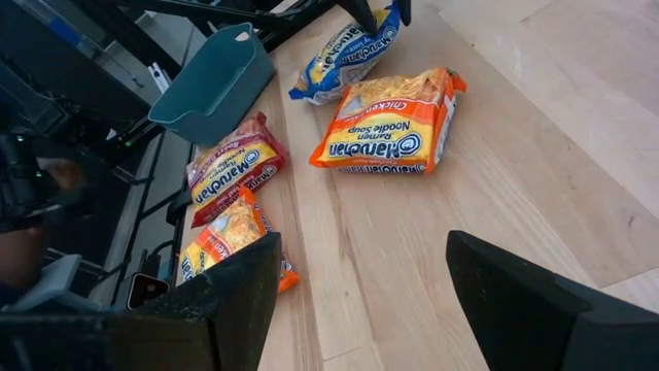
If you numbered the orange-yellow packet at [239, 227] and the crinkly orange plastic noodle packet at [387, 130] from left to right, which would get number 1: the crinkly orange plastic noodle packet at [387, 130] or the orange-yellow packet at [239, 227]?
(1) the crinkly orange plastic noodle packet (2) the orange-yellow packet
2
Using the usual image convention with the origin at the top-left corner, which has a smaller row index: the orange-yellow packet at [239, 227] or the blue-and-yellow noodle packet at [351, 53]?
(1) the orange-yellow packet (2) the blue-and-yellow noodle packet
2
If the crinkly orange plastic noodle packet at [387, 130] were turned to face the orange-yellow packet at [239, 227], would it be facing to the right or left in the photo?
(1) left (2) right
1
